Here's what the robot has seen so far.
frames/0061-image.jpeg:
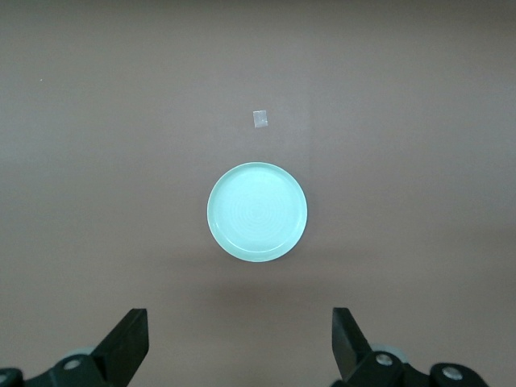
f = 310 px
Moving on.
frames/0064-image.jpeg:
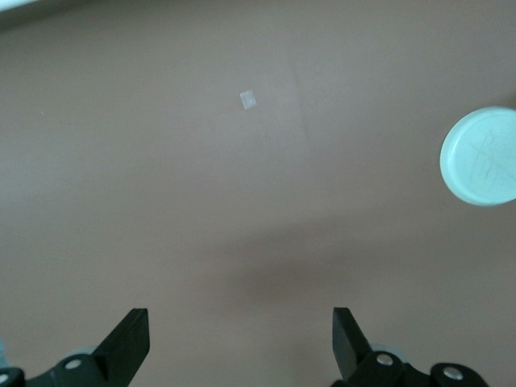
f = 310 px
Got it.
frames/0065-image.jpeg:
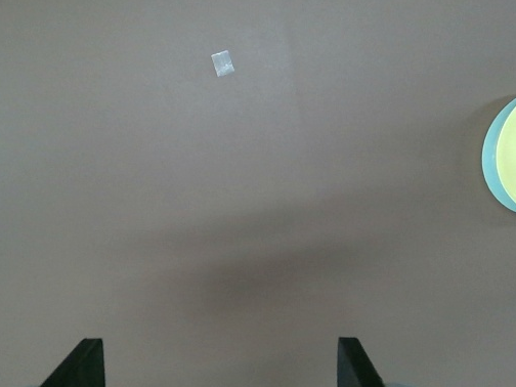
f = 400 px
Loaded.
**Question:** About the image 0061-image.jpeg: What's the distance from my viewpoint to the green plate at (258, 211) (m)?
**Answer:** Approximately 0.579 m.

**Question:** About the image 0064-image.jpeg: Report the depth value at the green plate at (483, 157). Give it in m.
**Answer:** Around 0.553 m.

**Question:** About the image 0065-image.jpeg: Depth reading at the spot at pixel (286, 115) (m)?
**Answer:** I'd say 0.537 m.

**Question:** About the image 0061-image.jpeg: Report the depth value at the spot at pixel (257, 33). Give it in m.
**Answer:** Roughly 0.553 m.

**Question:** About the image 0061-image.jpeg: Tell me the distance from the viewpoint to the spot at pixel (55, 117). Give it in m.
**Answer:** That's 0.574 m.

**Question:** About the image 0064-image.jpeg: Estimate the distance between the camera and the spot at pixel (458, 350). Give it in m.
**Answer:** Somewhere near 0.616 m.

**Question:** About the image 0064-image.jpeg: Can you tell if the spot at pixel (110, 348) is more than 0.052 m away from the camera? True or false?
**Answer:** True.

